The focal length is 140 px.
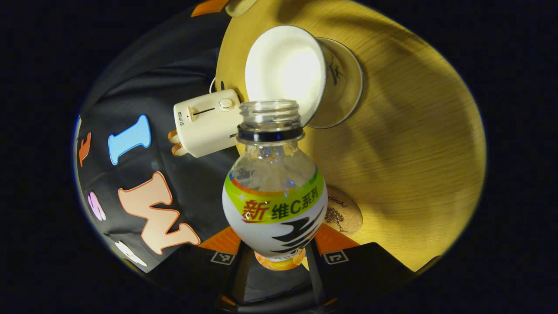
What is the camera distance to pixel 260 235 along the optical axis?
0.069m

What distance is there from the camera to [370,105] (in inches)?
3.09

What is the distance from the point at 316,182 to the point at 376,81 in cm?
9.1

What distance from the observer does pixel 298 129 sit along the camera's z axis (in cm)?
7.3

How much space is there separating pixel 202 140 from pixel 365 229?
318mm

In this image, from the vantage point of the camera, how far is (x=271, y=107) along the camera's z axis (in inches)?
2.54

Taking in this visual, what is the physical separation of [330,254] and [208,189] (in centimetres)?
54.4

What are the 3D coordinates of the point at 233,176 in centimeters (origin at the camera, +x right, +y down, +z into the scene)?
(-2.6, 1.1, 7.7)

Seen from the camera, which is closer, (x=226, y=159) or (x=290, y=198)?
(x=290, y=198)

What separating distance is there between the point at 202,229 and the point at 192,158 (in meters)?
0.339

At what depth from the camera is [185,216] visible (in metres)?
0.432

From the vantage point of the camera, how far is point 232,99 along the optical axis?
264 mm

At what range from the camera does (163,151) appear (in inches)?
16.87

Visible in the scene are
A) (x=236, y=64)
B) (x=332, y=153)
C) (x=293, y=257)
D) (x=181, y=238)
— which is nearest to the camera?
(x=293, y=257)

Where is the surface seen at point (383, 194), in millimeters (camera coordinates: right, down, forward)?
(93, 35, 93)

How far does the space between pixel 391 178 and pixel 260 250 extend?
12.0cm

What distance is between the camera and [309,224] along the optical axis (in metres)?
0.072

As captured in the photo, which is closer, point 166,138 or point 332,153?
point 332,153

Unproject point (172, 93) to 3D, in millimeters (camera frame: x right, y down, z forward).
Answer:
(-532, -384, 477)

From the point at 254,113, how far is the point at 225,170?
1.744ft

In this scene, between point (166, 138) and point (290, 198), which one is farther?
point (166, 138)

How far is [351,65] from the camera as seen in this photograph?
0.067 metres

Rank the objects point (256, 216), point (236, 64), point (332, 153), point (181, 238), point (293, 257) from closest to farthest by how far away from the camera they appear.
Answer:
point (256, 216)
point (293, 257)
point (332, 153)
point (236, 64)
point (181, 238)
